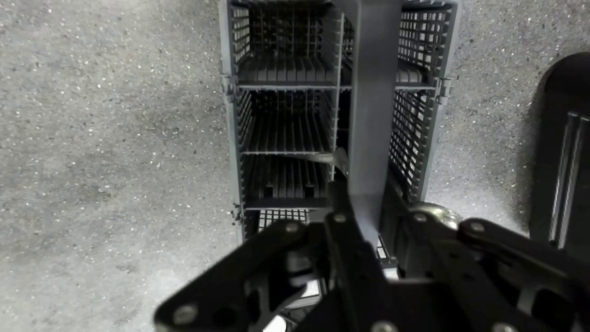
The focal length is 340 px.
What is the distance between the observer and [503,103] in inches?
14.51

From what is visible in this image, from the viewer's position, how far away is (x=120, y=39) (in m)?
0.320

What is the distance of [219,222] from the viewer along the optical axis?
1.354ft

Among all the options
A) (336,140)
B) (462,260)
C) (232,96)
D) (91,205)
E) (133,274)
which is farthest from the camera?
(133,274)

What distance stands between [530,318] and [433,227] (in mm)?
50

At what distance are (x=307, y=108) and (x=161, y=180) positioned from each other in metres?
0.186

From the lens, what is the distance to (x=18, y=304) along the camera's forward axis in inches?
17.97

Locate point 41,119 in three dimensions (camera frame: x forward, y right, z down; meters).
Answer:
(0.349, -0.264, -0.049)

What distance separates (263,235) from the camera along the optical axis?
0.114m

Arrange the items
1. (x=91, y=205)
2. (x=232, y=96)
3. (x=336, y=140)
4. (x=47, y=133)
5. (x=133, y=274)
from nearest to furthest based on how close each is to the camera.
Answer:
(x=232, y=96) → (x=336, y=140) → (x=47, y=133) → (x=91, y=205) → (x=133, y=274)

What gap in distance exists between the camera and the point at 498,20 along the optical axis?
33.0 cm

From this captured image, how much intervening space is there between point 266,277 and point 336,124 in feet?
0.494

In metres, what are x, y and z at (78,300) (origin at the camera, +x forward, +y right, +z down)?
(0.457, -0.296, 0.180)

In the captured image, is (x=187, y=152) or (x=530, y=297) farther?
(x=187, y=152)

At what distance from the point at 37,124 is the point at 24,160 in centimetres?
4.8

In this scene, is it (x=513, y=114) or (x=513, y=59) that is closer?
(x=513, y=59)

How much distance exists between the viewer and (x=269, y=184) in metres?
0.298

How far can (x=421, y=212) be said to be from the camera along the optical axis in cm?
13.2

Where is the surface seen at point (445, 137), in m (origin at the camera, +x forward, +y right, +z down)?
(0.382, 0.167, -0.034)

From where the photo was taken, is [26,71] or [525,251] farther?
[26,71]

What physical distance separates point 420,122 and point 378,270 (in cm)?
18.6

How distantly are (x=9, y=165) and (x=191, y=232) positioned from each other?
20.6 cm

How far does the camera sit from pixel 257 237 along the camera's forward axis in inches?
4.47
